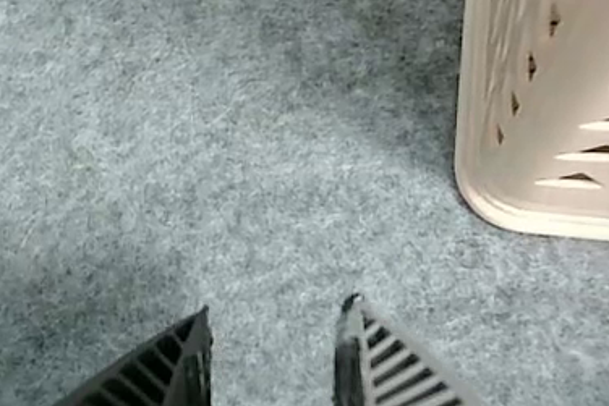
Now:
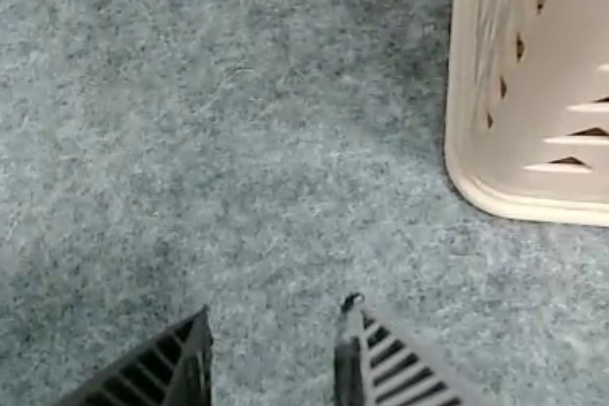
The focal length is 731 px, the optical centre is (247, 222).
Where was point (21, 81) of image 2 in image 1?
[37, 91]
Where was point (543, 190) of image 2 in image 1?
[552, 204]
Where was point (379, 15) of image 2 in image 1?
[391, 29]
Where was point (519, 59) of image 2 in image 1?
[531, 76]
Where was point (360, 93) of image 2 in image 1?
[371, 106]
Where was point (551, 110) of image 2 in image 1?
[562, 128]
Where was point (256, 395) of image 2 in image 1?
[266, 403]
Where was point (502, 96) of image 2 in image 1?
[514, 112]
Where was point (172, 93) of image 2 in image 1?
[186, 103]
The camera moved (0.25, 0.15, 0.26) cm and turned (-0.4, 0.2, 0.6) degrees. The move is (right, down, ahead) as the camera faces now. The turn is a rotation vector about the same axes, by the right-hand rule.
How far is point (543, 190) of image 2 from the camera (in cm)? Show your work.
Match in image 1: (552, 204)
Lens distortion: small
Without the rotation = (552, 204) rotated by (0.4, -0.2, -0.6) degrees = (549, 196)
Parallax in x = 549 − 543 = 6 px, too small to triangulate
Depth by eye ≈ 17.7 cm
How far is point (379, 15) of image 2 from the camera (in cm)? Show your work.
Match in image 1: (391, 29)
Lens distortion: small
Without the rotation = (391, 29) rotated by (0.4, -0.2, -0.6) degrees = (387, 22)
Parallax in x = 387 − 379 = 8 px, too small to triangulate
Depth by eye ≈ 21.2 cm
